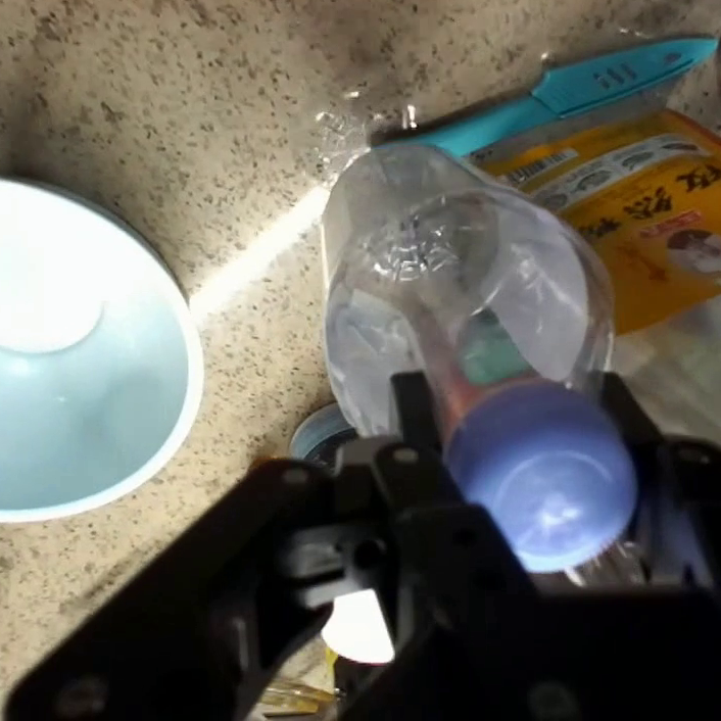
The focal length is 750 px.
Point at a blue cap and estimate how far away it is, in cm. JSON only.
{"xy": [540, 464], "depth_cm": 13.6}
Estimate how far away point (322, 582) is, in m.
0.122
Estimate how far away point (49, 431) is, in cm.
41.7
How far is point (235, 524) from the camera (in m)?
0.110
